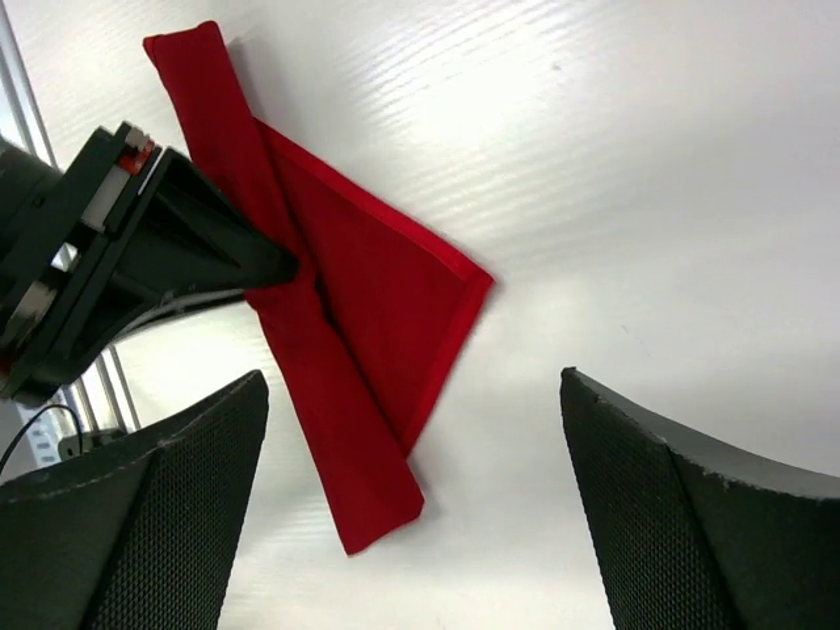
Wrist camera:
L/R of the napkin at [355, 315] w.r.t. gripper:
left
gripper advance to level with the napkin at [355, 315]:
90 mm
